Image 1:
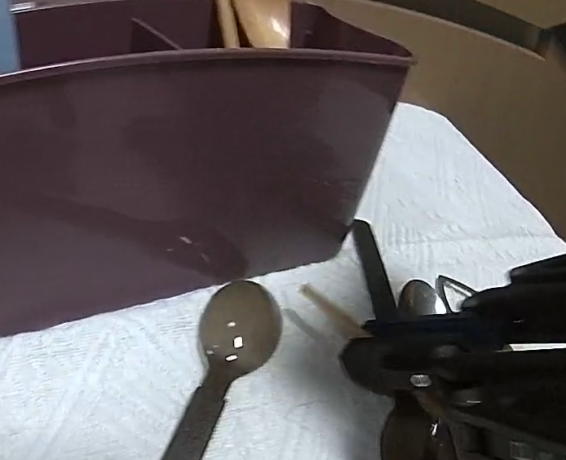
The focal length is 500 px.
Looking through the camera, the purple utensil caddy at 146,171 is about 15cm away.
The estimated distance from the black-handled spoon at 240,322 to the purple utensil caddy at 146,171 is 7cm.
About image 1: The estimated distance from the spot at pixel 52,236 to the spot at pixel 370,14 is 31cm.
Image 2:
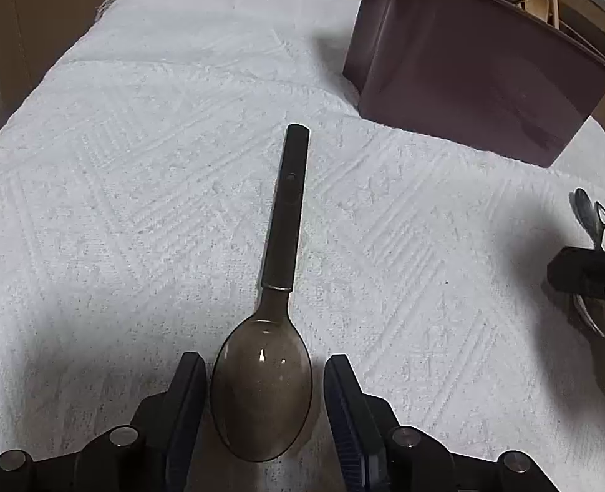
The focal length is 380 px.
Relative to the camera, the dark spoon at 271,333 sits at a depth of 12cm.
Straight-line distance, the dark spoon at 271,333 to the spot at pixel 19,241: 11cm.
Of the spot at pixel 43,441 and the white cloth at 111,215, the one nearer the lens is the spot at pixel 43,441.
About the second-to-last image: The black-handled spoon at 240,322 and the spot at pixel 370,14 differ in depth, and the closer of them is the black-handled spoon at 240,322.
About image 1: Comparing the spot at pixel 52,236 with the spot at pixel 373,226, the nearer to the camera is the spot at pixel 52,236.
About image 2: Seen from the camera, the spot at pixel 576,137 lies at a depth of 32cm.
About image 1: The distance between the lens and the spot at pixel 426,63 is 41cm.
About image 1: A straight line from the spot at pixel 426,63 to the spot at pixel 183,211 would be 32cm long.
